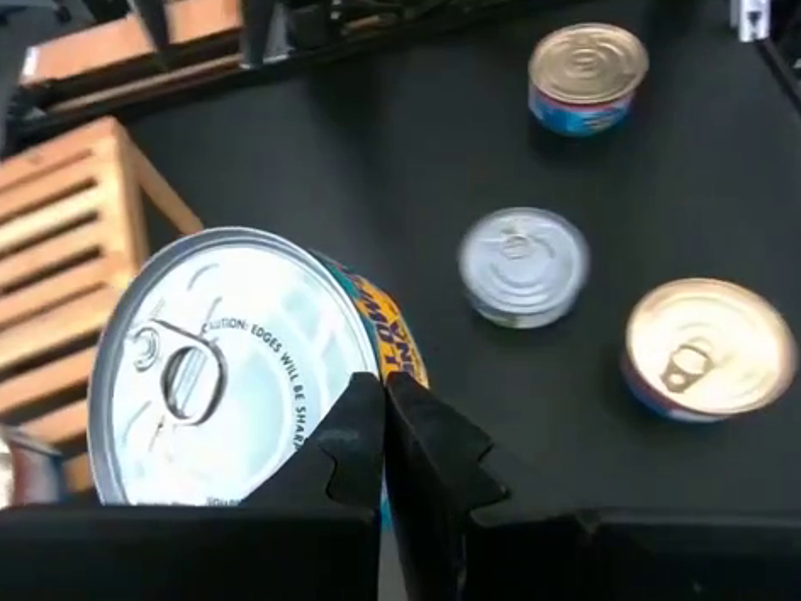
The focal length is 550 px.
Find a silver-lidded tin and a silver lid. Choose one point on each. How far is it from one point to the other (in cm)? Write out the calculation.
Silver-lidded tin: at (525, 247), depth ≈ 39.7 cm
Silver lid: at (235, 347), depth ≈ 12.6 cm
Difference in the image plane ≈ 16.7 cm
Depth difference = 39.7 − 12.6 = 27.1 cm
Straight-line distance = √(difference in the image plane² + depth difference²) = √(16.7² + 27.1²) = 31.8 cm
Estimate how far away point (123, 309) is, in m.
0.138
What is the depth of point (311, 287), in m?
0.119
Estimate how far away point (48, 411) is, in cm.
29.0
